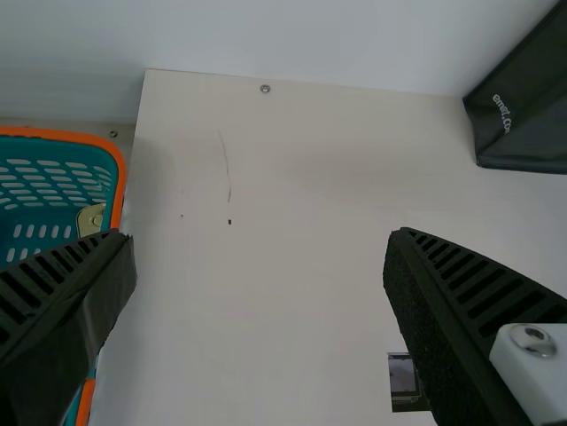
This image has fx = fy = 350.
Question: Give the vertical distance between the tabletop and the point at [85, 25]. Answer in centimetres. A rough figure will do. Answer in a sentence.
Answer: Its height is 7 cm.

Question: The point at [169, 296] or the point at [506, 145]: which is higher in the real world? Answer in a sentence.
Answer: It's the point at [506, 145].

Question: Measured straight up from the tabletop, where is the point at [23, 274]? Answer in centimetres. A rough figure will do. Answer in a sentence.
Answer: It's 32 cm up.

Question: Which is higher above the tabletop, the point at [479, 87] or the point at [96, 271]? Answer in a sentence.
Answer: The point at [96, 271] is higher.

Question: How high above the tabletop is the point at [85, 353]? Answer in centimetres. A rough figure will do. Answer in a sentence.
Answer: Its height is 31 cm.

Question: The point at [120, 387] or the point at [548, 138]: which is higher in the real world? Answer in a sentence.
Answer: It's the point at [548, 138].

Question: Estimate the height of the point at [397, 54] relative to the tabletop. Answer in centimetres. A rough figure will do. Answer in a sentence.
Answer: Its height is 7 cm.

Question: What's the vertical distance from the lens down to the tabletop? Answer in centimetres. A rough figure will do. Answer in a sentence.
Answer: The camera is at 41 cm.

